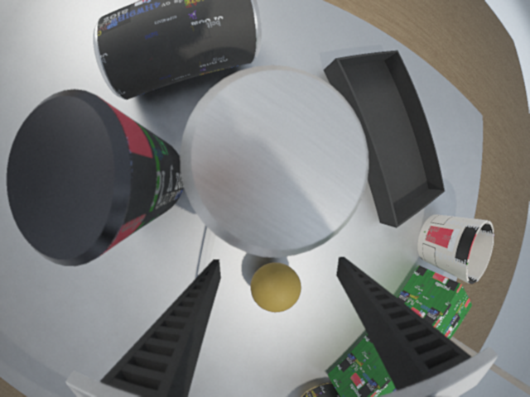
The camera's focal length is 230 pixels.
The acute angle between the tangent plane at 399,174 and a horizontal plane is 0 degrees.
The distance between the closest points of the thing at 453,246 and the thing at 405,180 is 1.3in.
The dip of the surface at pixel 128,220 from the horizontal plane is 90 degrees.
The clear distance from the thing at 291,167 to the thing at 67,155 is 0.7in.
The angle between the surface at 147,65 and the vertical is 31 degrees.
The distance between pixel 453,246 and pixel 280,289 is 7.4in.
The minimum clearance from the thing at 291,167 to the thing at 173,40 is 1.8in.
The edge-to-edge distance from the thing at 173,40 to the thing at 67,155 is 1.0in.
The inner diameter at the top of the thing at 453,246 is 2.7in.
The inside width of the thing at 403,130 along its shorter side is 3.3in.
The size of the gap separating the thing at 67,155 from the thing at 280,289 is 3.3in.
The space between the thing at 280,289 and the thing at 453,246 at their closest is 6.5in.
